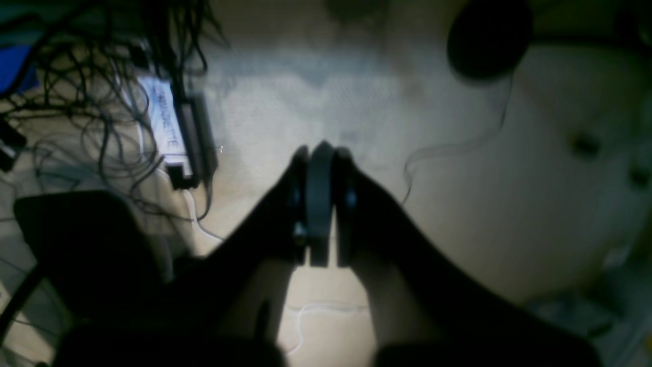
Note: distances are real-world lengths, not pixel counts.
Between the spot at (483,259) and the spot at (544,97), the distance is 174 mm.
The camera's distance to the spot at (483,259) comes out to 309 mm.
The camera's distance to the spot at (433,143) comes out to 245 mm.
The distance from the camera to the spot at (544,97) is 236 mm.
